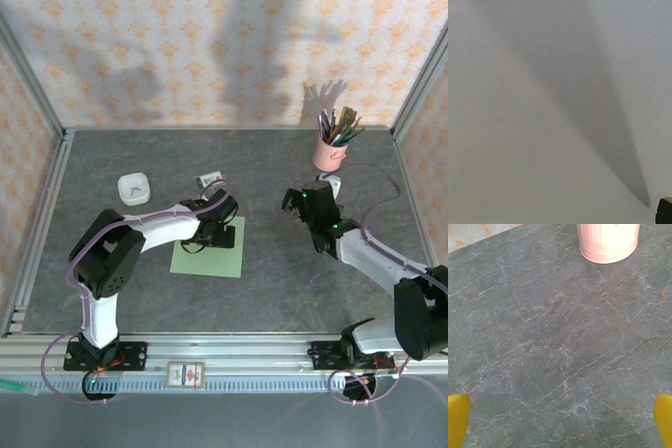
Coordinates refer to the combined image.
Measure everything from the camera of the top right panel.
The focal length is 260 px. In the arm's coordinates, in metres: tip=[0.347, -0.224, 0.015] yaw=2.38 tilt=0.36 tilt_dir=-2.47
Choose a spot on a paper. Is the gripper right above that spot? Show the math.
Paper: at (517, 91)
Spot straight below the gripper: (529, 207)
Gap right in the picture ≈ -0.003 m
Gap up in the picture ≈ 0.044 m
Picture right, in the arm's axes = (cos(yaw), sin(yaw)) = (cos(2.38), sin(2.38)) = (-0.724, 0.690)
Picture up, in the arm's axes = (-sin(yaw), cos(yaw)) = (-0.690, -0.724)
Move = gap right × picture right + gap up × picture up = -0.003 × (-0.724, 0.690) + 0.044 × (-0.690, -0.724) = (-0.028, -0.034) m
Target = tip + move = (0.347, -0.224) + (-0.028, -0.034) = (0.319, -0.258) m
Length of the move = √((-0.028)² + (-0.034)²) = 0.044 m
Lined up (within 0.02 m)? 0.044 ≥ 0.02, so no
